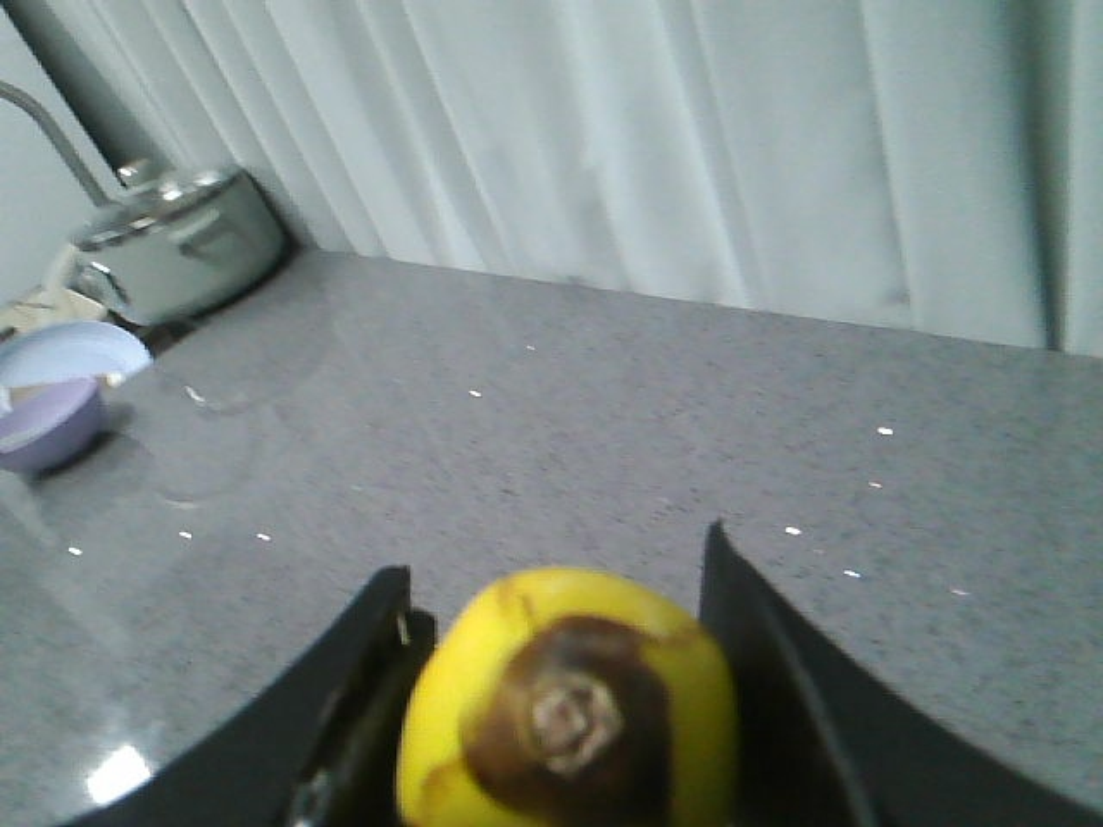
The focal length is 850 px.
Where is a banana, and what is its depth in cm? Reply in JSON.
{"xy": [573, 705], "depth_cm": 7.4}
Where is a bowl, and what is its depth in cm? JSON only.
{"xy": [52, 426], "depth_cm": 87.6}
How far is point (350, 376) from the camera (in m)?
0.816
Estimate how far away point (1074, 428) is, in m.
0.476
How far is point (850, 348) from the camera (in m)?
0.592
